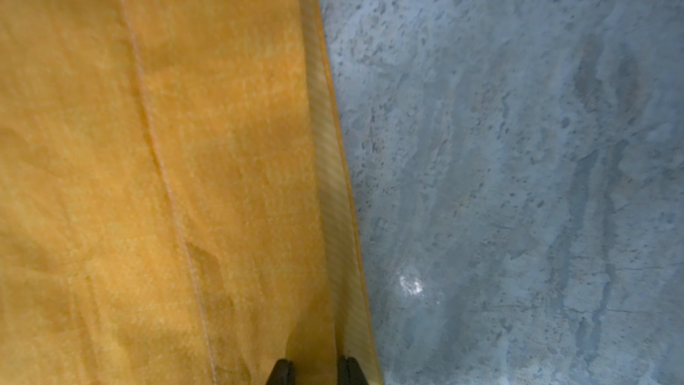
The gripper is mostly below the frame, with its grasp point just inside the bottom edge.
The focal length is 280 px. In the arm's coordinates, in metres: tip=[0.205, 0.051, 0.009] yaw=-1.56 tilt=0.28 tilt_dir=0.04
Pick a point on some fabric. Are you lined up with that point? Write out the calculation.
Fabric: at (133, 247)
Where the gripper would land: (309, 377)
Gap right in the picture ≈ -0.058 m
Gap up in the picture ≈ 0.042 m
Picture right, in the arm's axes = (cos(yaw), sin(yaw)) = (cos(-1.56), sin(-1.56)) = (0.011, -1.000)
Picture up, in the arm's axes = (-sin(yaw), cos(yaw)) = (1.000, 0.011)
Move = gap right × picture right + gap up × picture up = -0.058 × (0.011, -1.000) + 0.042 × (1.000, 0.011) = (0.041, 0.058) m
New position = tip + move = (0.205, 0.051) + (0.041, 0.058) = (0.246, 0.109) m
Length of the move = √(0.041² + 0.058²) = 0.071 m
Lined up (within 0.02 m)? 0.071 ≥ 0.02, so no
